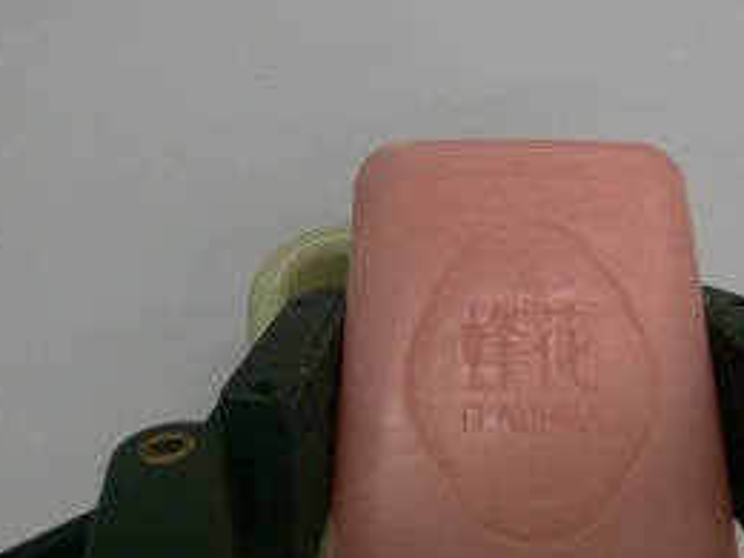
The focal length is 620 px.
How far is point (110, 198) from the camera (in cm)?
19.0
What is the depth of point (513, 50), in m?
0.23
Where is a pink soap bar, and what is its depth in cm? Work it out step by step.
Location: (530, 505)
Opposite edges: (341, 390), (711, 390)
Size in the image = 711 - 341 = 370 px
Actual size ≈ 4.8 cm
Distance from the camera = focal length · actual size / size in the image = 620 · 4.8 / 370 = 8.0 cm
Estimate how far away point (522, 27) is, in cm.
23.6
